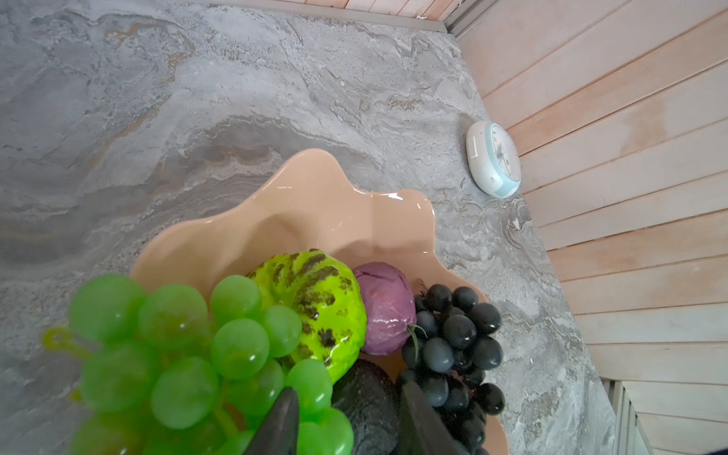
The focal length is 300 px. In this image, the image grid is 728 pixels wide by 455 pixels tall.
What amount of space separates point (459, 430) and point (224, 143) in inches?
9.00

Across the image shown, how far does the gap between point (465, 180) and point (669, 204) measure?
0.347 m

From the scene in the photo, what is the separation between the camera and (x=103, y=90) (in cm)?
17.0

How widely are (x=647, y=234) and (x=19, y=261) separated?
0.745 metres

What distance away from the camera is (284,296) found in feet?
0.460

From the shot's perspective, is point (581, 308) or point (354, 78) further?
point (581, 308)

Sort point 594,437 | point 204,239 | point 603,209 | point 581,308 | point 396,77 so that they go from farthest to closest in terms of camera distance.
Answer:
point 581,308 > point 603,209 > point 594,437 > point 396,77 > point 204,239

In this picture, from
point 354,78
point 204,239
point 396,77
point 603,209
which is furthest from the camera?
point 603,209

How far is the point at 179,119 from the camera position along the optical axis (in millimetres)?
194

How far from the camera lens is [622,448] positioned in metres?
0.544

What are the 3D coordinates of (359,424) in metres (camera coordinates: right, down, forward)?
(-0.003, 0.099, 0.160)

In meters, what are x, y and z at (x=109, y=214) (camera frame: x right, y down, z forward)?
(-0.140, -0.007, 0.158)

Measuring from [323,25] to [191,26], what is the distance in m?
0.141

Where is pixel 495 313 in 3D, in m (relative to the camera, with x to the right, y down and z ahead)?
(0.081, 0.050, 0.190)

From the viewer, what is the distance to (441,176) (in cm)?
38.6

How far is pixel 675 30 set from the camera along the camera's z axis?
432mm

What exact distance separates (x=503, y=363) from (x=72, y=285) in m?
0.406

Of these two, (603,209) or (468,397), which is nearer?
(468,397)

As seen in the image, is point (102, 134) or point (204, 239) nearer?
point (204, 239)

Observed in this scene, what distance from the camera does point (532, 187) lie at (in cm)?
60.7

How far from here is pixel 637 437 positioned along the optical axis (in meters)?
0.597

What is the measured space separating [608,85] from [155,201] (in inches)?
24.65

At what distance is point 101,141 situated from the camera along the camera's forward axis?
16.3 centimetres
